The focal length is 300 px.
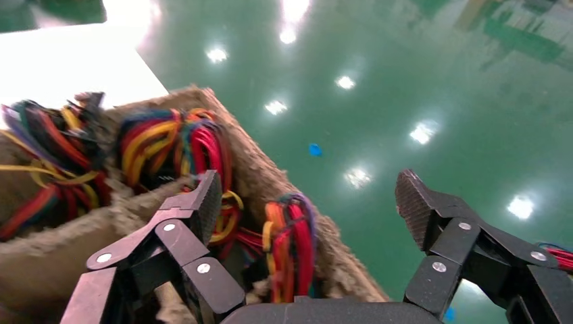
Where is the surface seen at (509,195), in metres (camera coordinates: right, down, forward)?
(1.261, 0.172, 1.662)

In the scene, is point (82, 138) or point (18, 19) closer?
point (82, 138)

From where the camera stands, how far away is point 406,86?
2213 mm

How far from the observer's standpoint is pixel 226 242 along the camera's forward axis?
246 millimetres

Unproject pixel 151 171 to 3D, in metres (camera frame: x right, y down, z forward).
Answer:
(-0.111, 0.005, 0.237)

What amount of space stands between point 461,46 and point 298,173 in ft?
8.22

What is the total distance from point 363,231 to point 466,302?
0.46 meters

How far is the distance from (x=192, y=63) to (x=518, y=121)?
239.6cm

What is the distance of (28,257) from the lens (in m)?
0.18

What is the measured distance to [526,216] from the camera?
1.58m

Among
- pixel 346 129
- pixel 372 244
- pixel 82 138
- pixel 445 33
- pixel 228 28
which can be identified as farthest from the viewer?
pixel 445 33

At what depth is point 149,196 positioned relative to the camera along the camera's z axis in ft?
0.73

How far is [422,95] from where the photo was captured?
216.9 cm

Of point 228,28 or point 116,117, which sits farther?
point 228,28

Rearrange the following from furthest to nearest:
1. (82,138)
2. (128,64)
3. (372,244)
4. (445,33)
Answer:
1. (445,33)
2. (372,244)
3. (128,64)
4. (82,138)

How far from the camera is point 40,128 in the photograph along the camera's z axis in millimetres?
197

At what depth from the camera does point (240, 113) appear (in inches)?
66.16

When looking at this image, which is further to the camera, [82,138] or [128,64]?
[128,64]

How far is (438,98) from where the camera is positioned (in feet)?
7.20

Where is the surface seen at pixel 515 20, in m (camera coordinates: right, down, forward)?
(2.938, -1.873, 3.770)

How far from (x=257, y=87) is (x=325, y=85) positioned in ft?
1.58

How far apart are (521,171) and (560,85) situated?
165.1 cm

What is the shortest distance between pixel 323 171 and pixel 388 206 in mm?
362
